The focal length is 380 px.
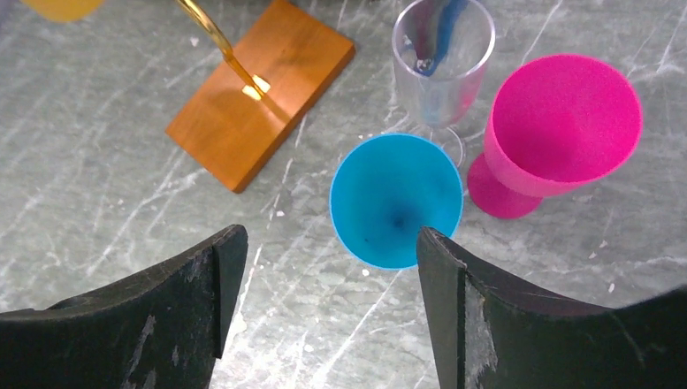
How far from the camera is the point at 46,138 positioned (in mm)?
501

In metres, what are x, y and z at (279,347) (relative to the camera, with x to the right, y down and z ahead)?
(-0.065, 0.154, 0.390)

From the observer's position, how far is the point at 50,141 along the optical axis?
1.635 ft

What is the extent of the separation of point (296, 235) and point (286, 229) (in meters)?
0.014

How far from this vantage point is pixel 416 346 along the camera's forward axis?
0.366m

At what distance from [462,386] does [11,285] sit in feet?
1.886

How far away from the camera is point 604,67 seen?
225mm

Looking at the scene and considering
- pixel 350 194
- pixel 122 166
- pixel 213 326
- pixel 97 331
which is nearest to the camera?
pixel 97 331

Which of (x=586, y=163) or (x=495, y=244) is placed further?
(x=495, y=244)

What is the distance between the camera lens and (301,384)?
1.245ft

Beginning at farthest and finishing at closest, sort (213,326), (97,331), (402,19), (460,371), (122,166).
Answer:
(122,166) > (402,19) > (213,326) > (460,371) > (97,331)

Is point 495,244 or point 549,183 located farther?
point 495,244

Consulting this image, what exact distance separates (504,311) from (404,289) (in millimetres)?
319

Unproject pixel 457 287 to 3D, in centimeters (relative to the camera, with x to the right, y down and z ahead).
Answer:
(2.9, 2.4, 9.7)

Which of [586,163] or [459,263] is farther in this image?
[586,163]

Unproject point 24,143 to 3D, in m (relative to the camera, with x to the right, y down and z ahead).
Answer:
(-0.425, -0.068, 0.507)

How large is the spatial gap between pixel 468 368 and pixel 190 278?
0.239 feet

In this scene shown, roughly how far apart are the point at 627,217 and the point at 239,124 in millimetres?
402

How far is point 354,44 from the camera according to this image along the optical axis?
0.443 meters

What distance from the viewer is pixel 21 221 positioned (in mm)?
483

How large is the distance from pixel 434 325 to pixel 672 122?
391 millimetres

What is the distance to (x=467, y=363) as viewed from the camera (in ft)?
0.297

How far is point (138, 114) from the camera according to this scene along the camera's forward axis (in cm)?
48.1
